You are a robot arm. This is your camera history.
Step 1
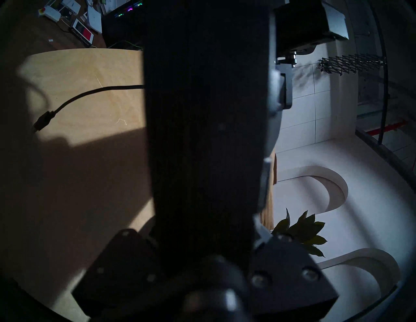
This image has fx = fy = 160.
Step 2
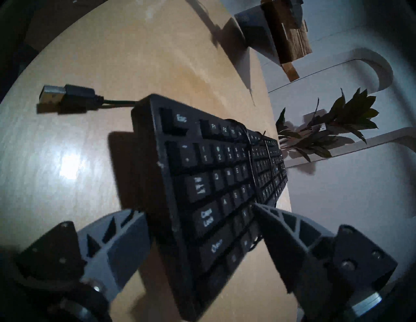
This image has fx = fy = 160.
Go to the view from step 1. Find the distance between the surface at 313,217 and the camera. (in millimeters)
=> 1158 millimetres
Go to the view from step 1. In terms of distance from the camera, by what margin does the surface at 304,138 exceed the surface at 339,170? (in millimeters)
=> 480 millimetres
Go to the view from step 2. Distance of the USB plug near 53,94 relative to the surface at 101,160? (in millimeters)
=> 46 millimetres
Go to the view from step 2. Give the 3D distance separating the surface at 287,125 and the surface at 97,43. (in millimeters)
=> 2006 millimetres
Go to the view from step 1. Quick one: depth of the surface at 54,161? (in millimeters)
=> 179 millimetres
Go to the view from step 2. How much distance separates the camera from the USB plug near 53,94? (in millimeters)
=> 69 millimetres
